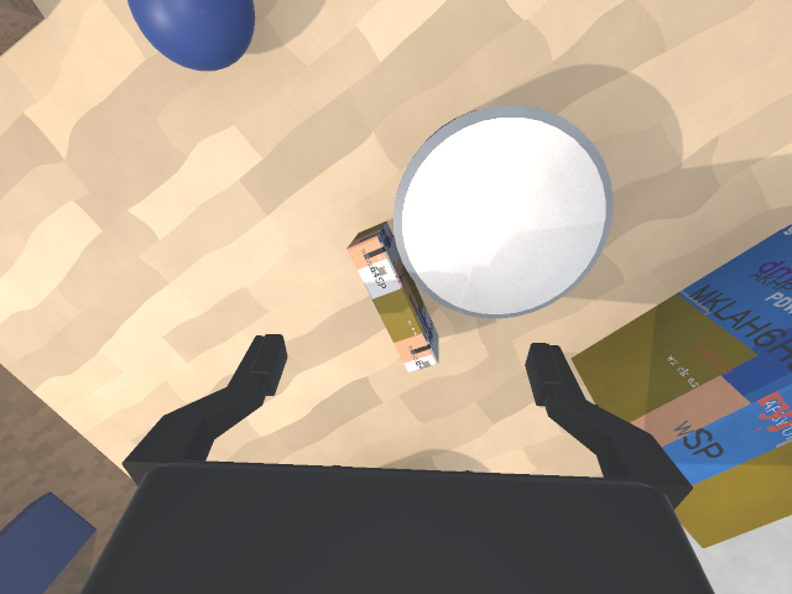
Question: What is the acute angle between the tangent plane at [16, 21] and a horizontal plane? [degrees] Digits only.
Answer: 90

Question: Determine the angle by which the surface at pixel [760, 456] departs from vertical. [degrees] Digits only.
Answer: 90

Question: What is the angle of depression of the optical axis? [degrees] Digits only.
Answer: 66

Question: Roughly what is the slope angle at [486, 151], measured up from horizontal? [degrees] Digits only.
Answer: 0

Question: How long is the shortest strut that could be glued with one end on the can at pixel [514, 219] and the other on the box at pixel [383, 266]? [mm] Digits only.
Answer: 5

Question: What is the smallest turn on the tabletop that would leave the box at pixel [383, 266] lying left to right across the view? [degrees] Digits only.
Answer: 66

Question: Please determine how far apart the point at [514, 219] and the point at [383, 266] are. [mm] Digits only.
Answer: 57

